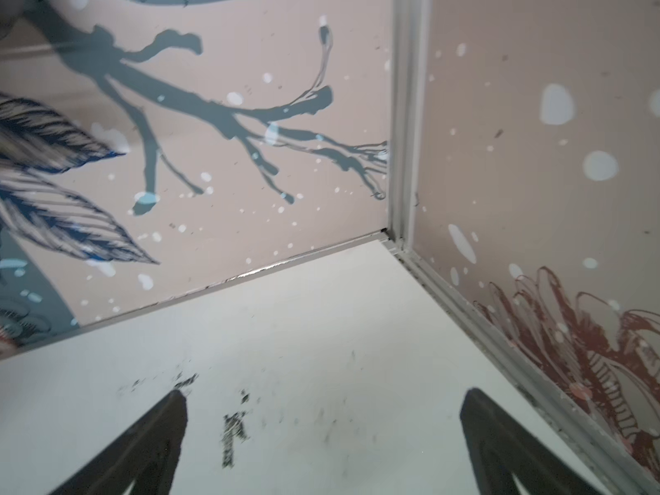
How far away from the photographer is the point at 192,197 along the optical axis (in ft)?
1.381

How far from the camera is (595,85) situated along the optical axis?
22.0cm

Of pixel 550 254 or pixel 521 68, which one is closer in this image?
pixel 521 68

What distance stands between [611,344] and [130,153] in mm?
578

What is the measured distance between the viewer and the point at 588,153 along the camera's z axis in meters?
0.236

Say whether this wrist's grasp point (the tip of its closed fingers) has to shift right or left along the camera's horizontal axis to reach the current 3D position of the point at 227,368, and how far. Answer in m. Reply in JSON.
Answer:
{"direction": "left", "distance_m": 0.122}

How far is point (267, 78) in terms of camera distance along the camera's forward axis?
0.377 m

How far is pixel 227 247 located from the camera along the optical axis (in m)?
0.476

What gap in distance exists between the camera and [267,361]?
34.0 cm

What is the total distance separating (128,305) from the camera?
17.89 inches

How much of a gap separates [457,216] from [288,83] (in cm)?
30.1

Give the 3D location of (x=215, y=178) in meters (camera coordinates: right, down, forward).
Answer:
(-0.175, -0.098, 0.419)

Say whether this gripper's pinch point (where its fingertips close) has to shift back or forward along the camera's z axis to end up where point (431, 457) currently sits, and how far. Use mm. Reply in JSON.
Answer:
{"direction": "forward", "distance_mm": 156}

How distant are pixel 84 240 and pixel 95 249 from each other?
1.7 cm

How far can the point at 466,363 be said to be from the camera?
1.035 ft

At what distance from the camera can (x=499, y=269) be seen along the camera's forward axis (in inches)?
14.43

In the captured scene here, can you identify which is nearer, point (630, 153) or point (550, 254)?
point (630, 153)

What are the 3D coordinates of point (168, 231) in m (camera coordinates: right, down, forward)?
(-0.254, -0.024, 0.431)

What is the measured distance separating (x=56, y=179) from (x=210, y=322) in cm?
26.3

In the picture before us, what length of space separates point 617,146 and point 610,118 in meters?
0.021

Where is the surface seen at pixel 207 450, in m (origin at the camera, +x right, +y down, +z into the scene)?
(-0.120, 0.184, 0.270)

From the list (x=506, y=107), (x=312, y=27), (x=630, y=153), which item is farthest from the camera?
(x=312, y=27)

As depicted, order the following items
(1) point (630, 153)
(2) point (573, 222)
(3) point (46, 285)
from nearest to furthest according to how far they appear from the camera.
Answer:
(1) point (630, 153), (2) point (573, 222), (3) point (46, 285)

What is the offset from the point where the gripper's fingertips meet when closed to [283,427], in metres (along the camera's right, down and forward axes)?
(-0.045, 0.120, 0.186)

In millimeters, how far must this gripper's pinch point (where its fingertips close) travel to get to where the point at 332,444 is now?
212

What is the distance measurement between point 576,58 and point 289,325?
1.257 ft

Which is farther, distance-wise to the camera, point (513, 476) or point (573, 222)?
point (573, 222)
